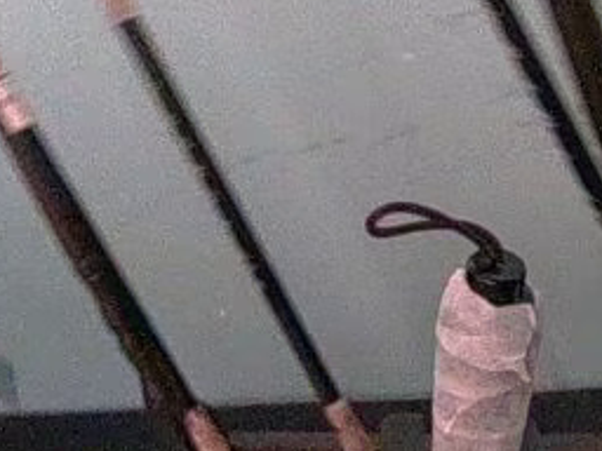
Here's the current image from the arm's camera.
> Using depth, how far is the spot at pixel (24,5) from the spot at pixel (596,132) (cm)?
44.9
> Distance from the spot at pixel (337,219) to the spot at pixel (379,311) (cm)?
6.6
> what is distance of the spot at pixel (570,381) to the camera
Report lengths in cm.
51.3
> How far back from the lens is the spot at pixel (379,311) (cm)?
56.7
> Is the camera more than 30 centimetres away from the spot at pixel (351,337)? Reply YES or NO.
YES
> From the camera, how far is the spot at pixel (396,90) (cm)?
46.9
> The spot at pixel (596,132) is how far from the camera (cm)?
23.2
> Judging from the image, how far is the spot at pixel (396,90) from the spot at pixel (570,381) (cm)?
19.2
